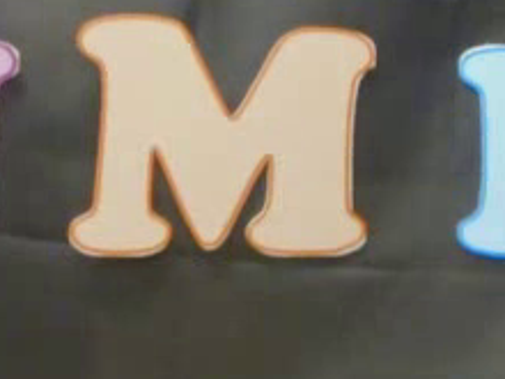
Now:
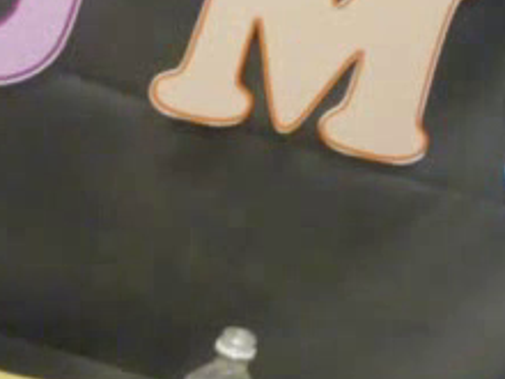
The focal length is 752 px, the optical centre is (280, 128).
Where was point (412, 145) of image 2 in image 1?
[348, 234]
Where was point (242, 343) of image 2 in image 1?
out of view
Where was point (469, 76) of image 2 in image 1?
[397, 150]
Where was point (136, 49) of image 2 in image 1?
[55, 197]
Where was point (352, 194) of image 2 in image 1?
[301, 292]
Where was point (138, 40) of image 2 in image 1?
[56, 188]
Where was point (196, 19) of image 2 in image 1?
[96, 161]
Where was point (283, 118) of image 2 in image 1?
[206, 235]
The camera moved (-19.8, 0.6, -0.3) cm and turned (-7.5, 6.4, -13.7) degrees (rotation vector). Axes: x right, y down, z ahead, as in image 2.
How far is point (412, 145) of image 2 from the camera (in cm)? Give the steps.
Match in image 1: (348, 234)
Lens distortion: too large to triangulate
Depth by eye ≈ 89.2 cm
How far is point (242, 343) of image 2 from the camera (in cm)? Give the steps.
Match in image 1: out of view, so can't triangulate
Depth by eye ≈ 54.5 cm
